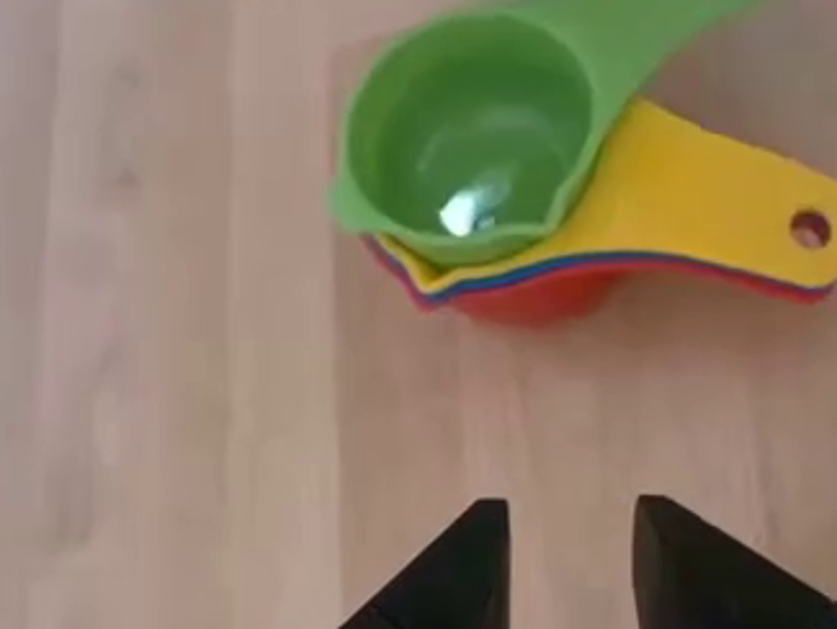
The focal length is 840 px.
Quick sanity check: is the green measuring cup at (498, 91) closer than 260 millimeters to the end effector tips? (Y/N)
Y.
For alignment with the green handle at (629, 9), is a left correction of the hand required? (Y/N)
N.
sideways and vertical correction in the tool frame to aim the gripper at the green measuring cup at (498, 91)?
Left: 11 millimeters; up: 57 millimeters.
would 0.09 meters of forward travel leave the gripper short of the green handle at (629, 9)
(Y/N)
Y.
